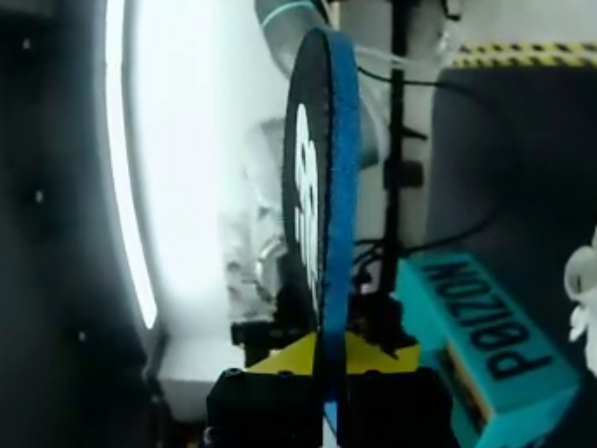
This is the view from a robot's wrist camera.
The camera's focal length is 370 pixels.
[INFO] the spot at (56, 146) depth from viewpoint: 2.71 m.
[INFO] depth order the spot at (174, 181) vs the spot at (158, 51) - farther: The spot at (174, 181).
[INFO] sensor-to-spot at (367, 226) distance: 3.55 m.
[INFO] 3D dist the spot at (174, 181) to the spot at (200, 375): 1.96 m.
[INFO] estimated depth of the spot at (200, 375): 3.46 m.
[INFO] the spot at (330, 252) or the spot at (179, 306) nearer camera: The spot at (330, 252).
